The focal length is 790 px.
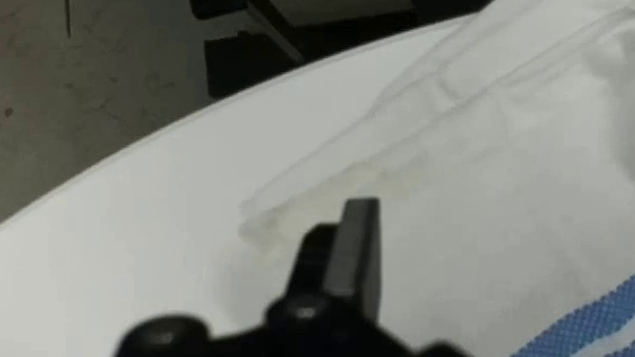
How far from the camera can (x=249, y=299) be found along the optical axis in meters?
0.25

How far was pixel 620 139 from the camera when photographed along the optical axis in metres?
0.23

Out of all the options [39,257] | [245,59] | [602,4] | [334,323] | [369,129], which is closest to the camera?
[334,323]

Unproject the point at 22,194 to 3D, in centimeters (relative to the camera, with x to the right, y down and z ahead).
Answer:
(-38.4, 1.9, 112.5)

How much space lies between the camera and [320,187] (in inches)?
9.73

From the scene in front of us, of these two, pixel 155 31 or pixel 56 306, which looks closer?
pixel 56 306

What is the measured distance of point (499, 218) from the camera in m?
0.24

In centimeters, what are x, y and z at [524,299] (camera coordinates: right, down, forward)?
(6.2, 3.7, 23.3)

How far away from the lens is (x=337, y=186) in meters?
0.25

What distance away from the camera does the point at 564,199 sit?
0.756 ft

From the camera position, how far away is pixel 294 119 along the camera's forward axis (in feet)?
0.83

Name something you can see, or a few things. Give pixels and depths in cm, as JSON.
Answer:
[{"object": "towel", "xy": [507, 213], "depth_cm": 23.6}]

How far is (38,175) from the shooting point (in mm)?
1122

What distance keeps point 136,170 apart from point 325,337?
0.526 ft

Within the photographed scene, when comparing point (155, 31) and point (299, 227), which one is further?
point (155, 31)

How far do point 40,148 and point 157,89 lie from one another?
6.89 inches

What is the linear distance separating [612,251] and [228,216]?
0.12 m

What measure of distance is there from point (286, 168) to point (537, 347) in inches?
3.72
